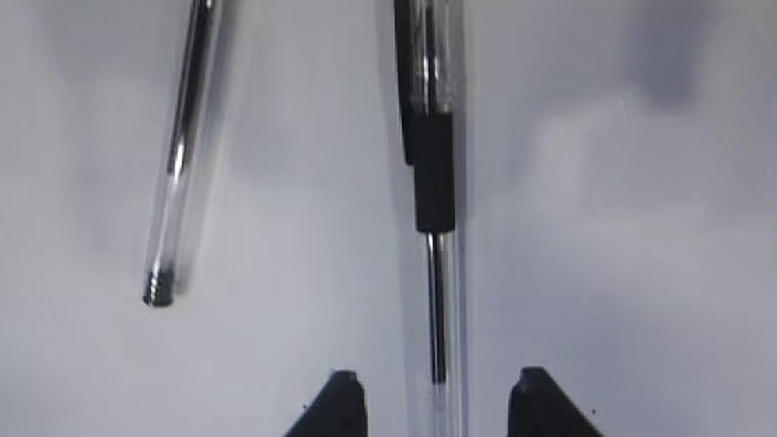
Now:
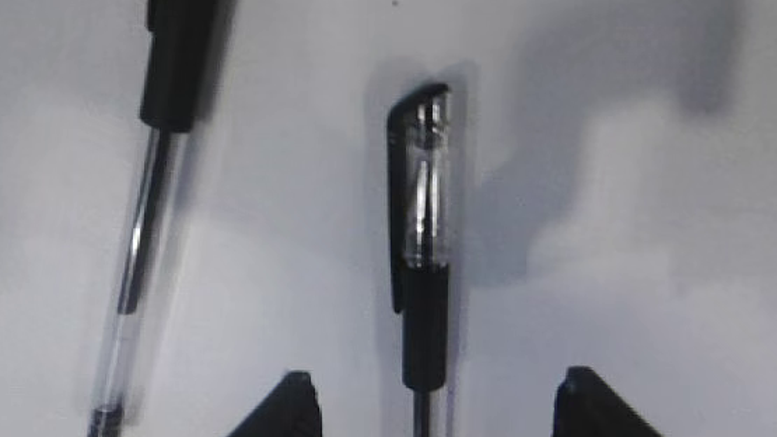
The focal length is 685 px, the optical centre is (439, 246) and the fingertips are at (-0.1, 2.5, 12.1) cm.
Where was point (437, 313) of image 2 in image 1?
[443, 156]
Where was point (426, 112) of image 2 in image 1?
out of view
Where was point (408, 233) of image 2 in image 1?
[412, 73]
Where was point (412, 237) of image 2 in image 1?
[417, 77]
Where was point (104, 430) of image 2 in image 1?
[157, 289]
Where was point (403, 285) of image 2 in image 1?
[413, 135]
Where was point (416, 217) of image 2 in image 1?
[421, 61]
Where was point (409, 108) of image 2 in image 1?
out of view
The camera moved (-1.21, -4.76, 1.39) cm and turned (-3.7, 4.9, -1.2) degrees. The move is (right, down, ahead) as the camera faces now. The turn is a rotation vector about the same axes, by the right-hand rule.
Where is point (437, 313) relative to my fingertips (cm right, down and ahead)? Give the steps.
In image 1: (443, 156)
Lens distortion: small
With the camera's turn undone = (443, 156) rotated by (3.7, -4.9, 1.2) degrees = (386, 110)
Shift in y = 110 - 313 = -203 px
Pixels from centre = 110 - 246 = -136 px
Depth = (focal length * move down - pixels from centre * move ahead) / shift = (685 * (-4.76) - (-136) * 1.39) / (-203) = (-3260.6 - (-189.04)) / (-203) = -3071.56 / (-203) = 15.1 cm
Right of the camera = (x - centre x) * depth / focal length = (437 - 439) * 15.1 / 685 = 0.0 cm
Down from the camera = (y - centre y) * depth / focal length = (313 - 246) * 15.1 / 685 = 1.5 cm
From the fingertips = (right, down, depth) - fingertips = (0.0, 1.5, 15.1) - (-0.1, 2.5, 12.1) = (0.1, -1.0, 3.0) cm
Would the fingertips close on that exact spot? no
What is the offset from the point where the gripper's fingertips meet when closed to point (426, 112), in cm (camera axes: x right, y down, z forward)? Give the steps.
In image 1: out of view, so can't triangulate
Depth ~ 13.5 cm
Right of the camera = (x - centre x) * depth / focal length = (426 - 439) * 13.5 / 685 = -0.3 cm
Down from the camera = (y - centre y) * depth / focal length = (112 - 246) * 13.5 / 685 = -2.6 cm
From the fingertips = (right, down, depth) - fingertips = (-0.3, -2.6, 13.5) - (-0.1, 2.5, 12.1) = (-0.2, -5.1, 1.4) cm
Would the fingertips close on that exact spot? no
